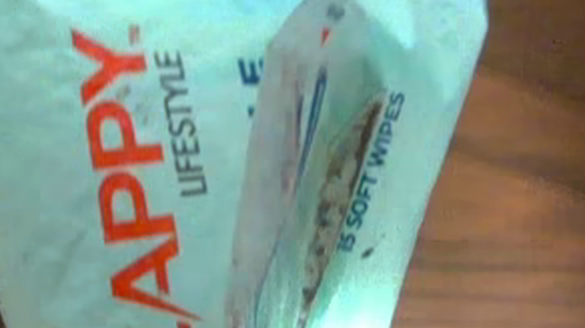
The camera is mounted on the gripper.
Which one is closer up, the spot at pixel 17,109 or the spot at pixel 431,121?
The spot at pixel 17,109.
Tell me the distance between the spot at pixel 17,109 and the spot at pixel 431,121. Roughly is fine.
Approximately 6 cm.
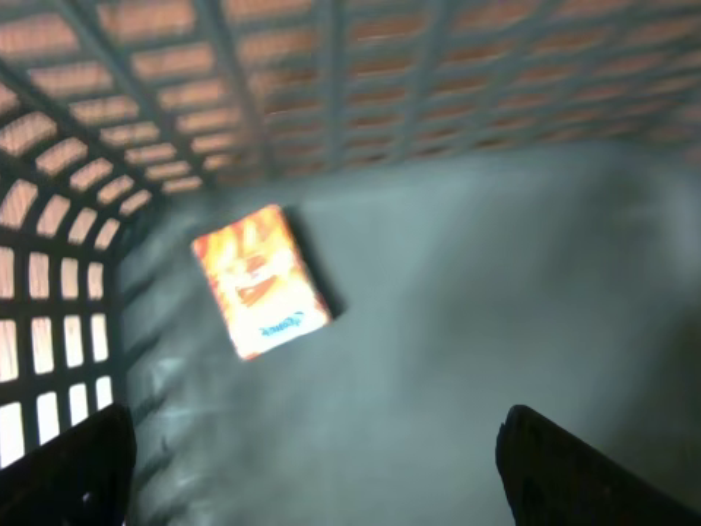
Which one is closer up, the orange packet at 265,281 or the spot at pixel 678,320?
The orange packet at 265,281.
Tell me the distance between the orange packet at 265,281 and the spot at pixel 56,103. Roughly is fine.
Approximately 13 cm.
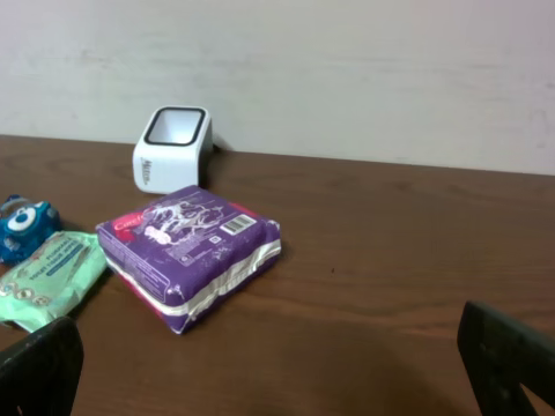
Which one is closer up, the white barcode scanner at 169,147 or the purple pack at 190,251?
The purple pack.
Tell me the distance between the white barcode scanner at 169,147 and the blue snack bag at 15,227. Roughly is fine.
Approximately 19 cm.
